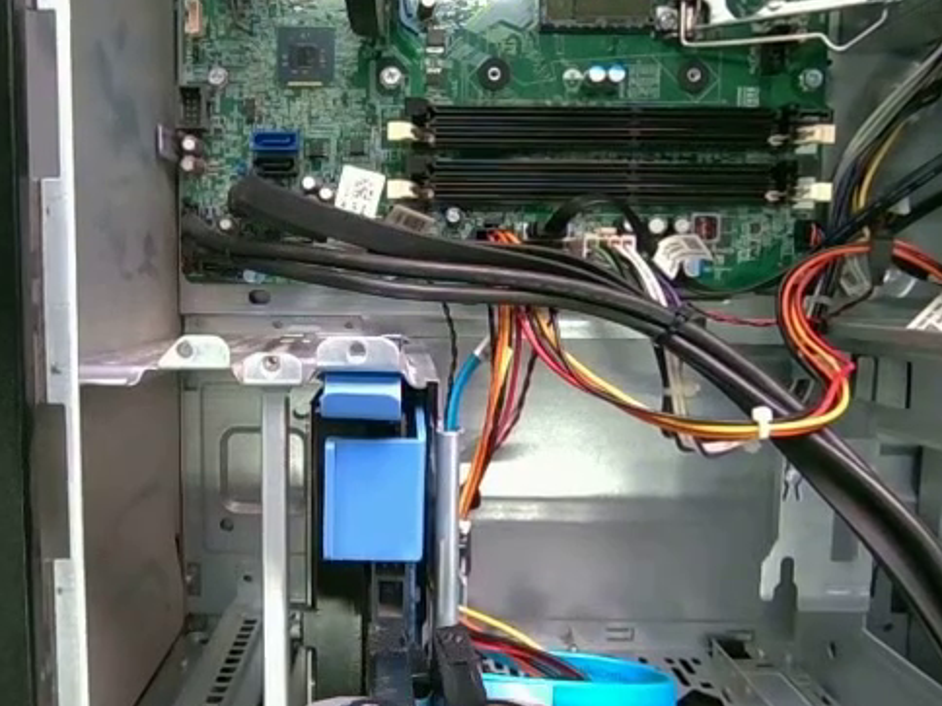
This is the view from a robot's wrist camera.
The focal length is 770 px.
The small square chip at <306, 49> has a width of 2.1 cm.
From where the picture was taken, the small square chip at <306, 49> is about 29.1 cm away.
